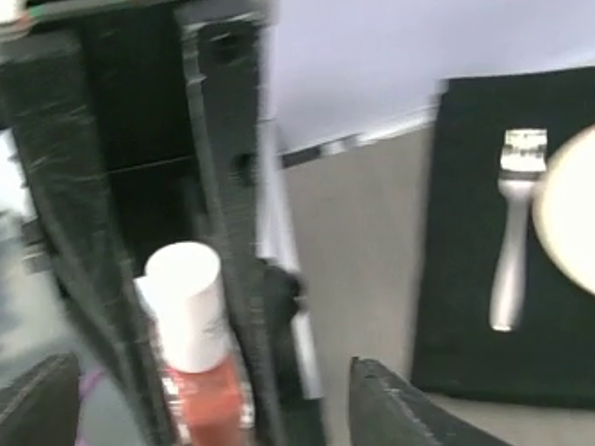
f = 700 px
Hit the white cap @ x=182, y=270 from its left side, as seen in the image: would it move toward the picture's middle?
Yes.

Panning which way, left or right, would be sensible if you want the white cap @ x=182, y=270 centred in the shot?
Left.

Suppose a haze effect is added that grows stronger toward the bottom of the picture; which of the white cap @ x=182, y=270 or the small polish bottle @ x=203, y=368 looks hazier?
The small polish bottle.

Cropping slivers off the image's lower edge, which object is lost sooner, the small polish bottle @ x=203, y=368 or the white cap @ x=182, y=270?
The small polish bottle.

